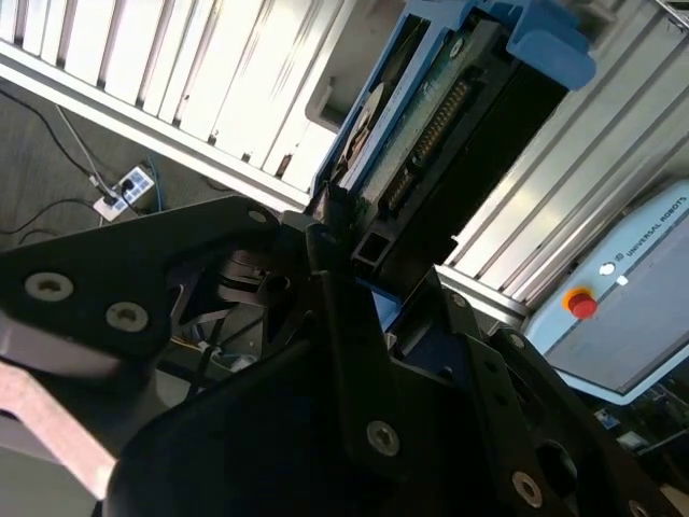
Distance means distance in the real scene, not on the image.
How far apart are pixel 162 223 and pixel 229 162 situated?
403 mm

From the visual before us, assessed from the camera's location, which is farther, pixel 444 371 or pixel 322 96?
pixel 322 96

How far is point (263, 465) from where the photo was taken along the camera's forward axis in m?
0.06

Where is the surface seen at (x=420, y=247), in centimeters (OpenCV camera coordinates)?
(2.1, -0.3, 11.6)

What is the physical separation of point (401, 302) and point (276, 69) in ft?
1.21

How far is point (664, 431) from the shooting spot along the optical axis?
1838 mm

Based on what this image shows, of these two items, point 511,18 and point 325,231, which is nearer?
point 511,18

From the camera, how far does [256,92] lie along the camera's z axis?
43.6cm

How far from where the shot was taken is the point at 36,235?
1498mm

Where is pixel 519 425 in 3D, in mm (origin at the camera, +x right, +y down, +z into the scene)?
(34, 32, 81)

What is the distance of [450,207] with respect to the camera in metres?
0.11

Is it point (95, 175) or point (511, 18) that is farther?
point (95, 175)

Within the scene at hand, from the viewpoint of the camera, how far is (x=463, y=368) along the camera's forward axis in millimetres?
93

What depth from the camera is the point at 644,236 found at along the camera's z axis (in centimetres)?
47.0

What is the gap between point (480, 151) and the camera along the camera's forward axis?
0.10m

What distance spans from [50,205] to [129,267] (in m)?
1.67

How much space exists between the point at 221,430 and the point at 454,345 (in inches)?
2.35
